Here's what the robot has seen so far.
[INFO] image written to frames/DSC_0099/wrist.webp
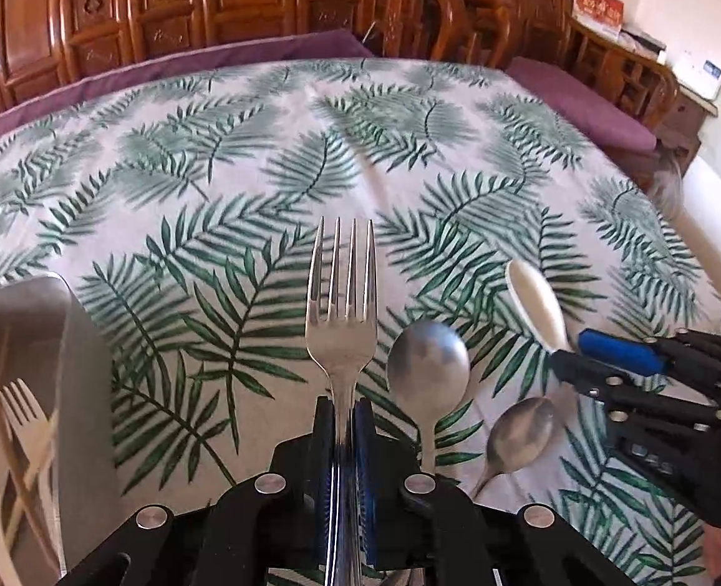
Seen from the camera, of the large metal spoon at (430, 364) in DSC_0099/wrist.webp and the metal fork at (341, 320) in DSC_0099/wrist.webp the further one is the large metal spoon.
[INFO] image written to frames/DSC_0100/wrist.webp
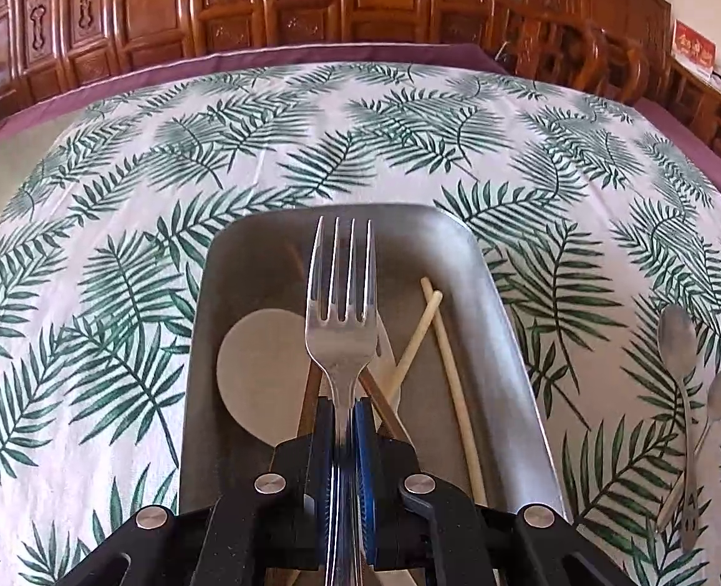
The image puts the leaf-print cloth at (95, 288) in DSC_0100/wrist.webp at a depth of 21 cm.
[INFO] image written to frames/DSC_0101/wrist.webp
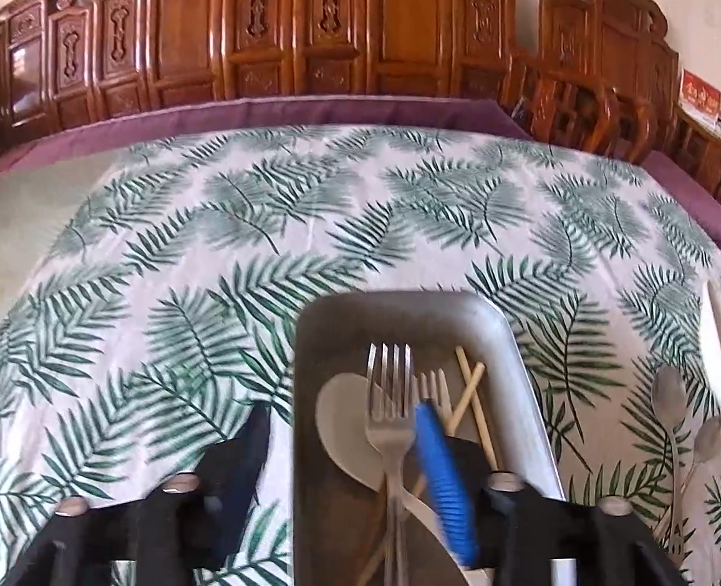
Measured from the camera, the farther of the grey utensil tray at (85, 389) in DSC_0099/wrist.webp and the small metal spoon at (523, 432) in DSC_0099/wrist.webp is the small metal spoon.
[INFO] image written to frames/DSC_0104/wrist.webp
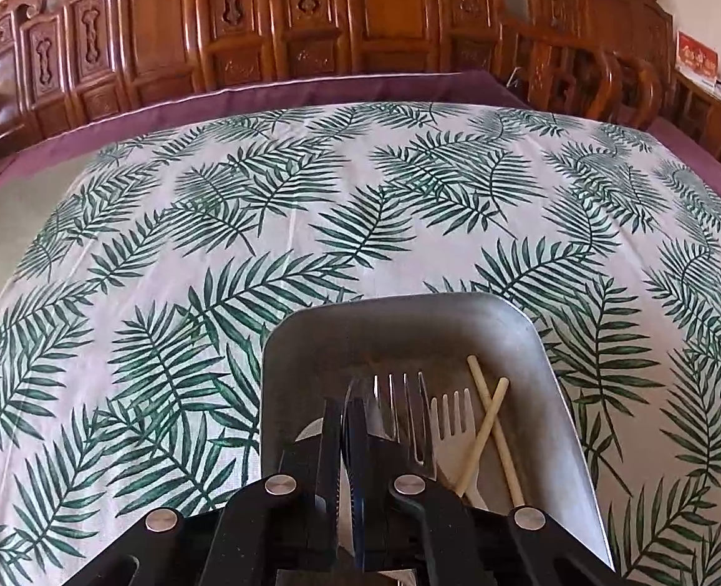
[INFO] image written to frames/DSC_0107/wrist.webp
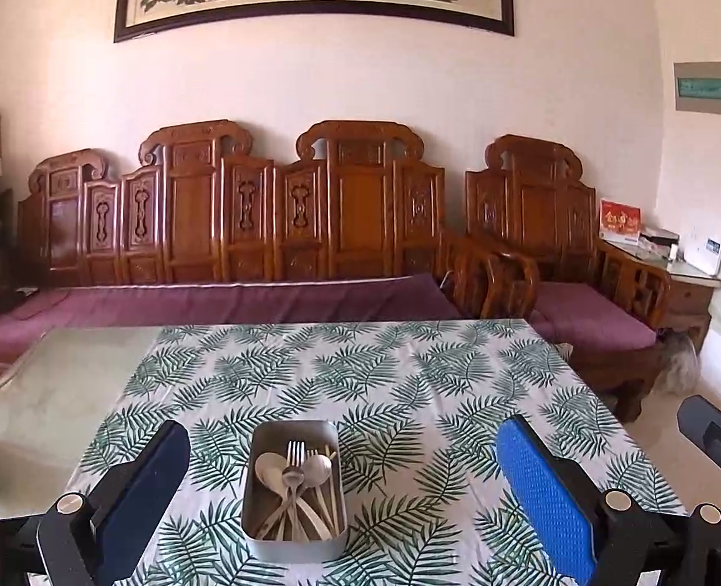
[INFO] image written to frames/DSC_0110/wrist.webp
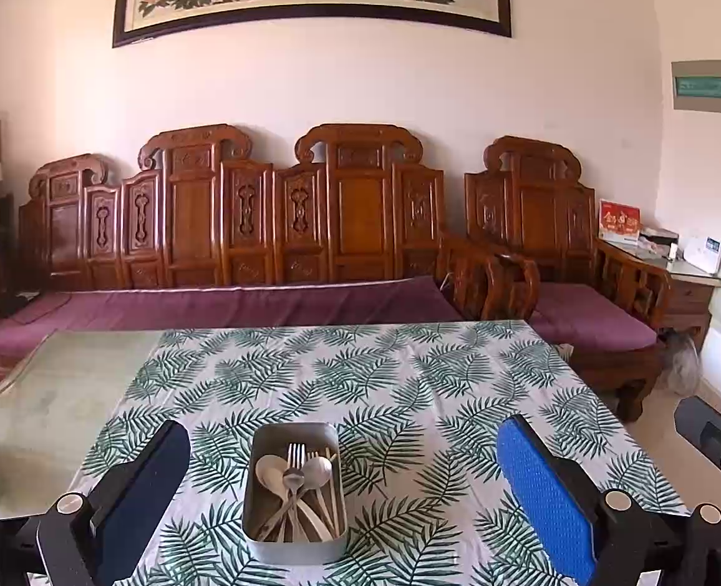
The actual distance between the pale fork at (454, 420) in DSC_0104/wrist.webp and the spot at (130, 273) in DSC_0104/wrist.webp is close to 26 cm.
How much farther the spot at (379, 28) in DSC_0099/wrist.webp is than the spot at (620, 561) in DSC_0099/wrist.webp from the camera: 69 cm.
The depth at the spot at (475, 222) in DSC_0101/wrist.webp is 37 cm.
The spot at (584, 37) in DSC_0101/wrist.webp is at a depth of 94 cm.
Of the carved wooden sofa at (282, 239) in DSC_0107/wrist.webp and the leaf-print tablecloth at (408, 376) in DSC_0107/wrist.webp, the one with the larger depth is the carved wooden sofa.
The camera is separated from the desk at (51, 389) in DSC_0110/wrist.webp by 61 cm.
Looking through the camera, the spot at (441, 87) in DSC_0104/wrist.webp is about 88 cm away.
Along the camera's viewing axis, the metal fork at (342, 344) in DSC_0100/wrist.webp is 14 cm out.
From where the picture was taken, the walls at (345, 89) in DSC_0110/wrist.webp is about 142 cm away.
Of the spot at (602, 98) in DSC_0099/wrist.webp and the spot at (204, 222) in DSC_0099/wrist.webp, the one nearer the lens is the spot at (204, 222) in DSC_0099/wrist.webp.
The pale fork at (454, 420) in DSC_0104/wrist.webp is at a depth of 18 cm.
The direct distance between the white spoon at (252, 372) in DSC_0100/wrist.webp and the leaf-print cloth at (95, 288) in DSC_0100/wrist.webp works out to 15 cm.
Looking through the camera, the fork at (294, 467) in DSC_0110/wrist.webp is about 48 cm away.
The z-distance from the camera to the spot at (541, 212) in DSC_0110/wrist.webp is 157 cm.
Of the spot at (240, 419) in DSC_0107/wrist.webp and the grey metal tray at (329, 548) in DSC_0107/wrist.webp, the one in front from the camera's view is the grey metal tray at (329, 548) in DSC_0107/wrist.webp.
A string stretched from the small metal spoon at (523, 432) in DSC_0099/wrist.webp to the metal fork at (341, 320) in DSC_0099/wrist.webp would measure 11 cm.
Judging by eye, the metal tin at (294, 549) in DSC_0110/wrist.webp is 34 cm from the camera.
